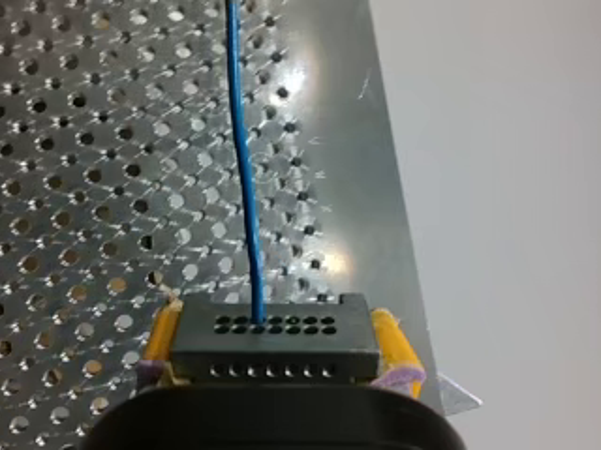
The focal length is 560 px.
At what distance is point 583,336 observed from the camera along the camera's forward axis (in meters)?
0.387

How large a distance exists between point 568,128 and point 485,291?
0.123 metres

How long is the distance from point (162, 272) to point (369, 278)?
120 millimetres

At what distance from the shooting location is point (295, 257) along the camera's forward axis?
12.77 inches

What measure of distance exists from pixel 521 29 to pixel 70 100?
285 mm

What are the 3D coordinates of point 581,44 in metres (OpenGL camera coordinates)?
(0.187, 0.121, -0.393)

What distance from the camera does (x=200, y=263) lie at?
0.309 meters

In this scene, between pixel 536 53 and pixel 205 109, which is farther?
pixel 536 53

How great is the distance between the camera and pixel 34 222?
28.7cm

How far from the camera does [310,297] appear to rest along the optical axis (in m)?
0.326

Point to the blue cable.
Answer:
(245, 169)

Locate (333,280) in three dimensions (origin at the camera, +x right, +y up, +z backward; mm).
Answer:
(19, -32, -330)

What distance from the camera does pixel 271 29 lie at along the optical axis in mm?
326

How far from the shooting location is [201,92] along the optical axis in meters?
0.313

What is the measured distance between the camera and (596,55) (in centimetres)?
39.6

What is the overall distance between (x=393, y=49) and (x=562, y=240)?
0.168 metres
